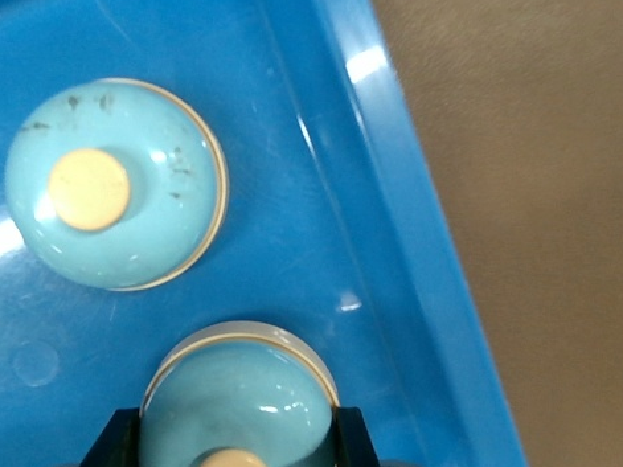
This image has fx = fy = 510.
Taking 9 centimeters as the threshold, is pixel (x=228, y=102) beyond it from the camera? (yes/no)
yes

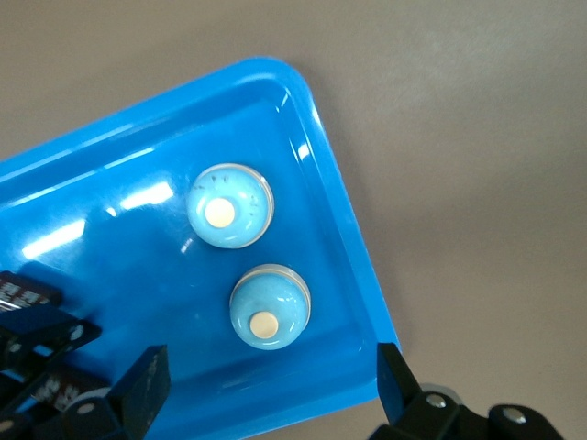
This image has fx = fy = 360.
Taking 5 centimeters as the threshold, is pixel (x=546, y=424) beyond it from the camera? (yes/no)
yes

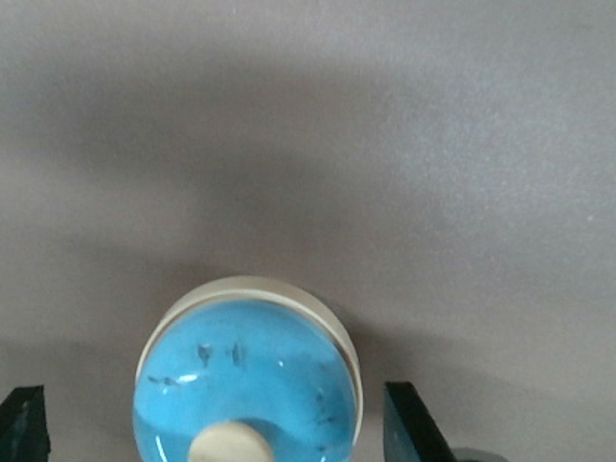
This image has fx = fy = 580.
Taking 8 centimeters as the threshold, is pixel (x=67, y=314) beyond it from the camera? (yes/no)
yes

